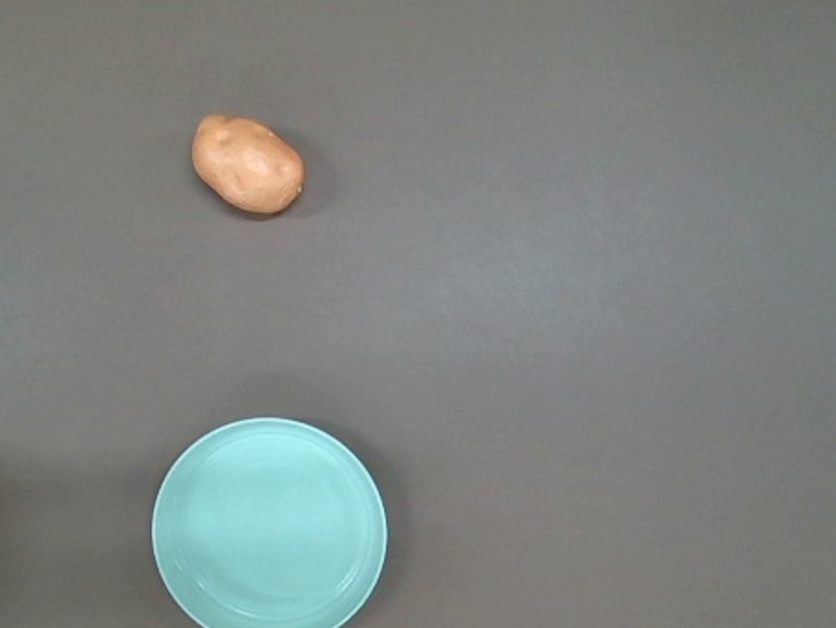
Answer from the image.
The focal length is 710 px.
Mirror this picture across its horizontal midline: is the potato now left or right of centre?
left

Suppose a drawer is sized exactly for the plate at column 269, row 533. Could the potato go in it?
yes

